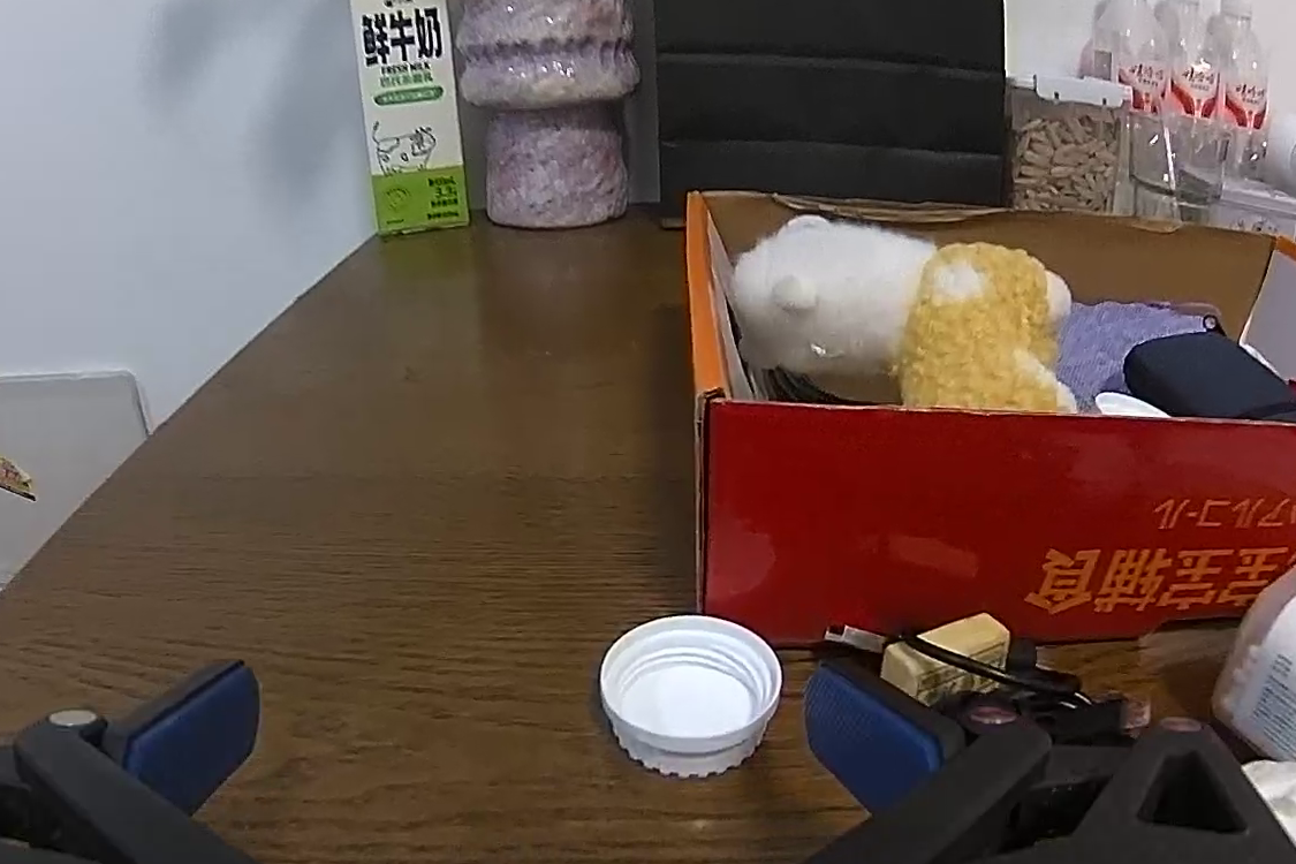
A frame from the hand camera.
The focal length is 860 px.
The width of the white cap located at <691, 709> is 41 millimeters.
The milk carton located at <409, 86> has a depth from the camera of 599 millimeters.
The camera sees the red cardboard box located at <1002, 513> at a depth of 179 millimeters.
